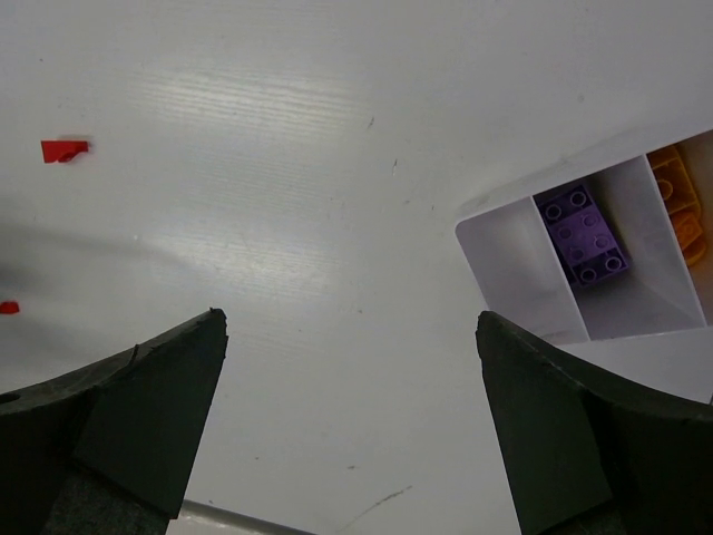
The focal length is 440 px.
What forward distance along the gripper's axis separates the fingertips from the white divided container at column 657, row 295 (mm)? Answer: 68 millimeters
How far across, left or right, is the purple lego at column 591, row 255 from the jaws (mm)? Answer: right: 149 millimeters
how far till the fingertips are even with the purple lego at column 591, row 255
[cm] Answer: 10.3 centimeters
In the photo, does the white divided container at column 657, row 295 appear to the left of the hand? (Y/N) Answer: N
